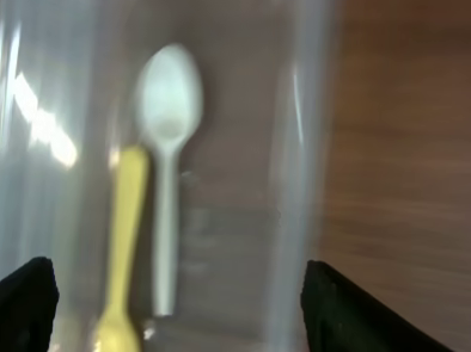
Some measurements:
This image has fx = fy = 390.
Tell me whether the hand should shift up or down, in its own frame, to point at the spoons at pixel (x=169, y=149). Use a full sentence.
To aim directly at the spoons at pixel (x=169, y=149), the end effector must shift, in its own frame, down.
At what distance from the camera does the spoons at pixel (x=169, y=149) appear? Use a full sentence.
The estimated depth of the spoons at pixel (x=169, y=149) from the camera is 254 millimetres.
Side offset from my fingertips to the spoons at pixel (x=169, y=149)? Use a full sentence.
The left/right displacement of the spoons at pixel (x=169, y=149) relative to the tool tip is 7 millimetres left.
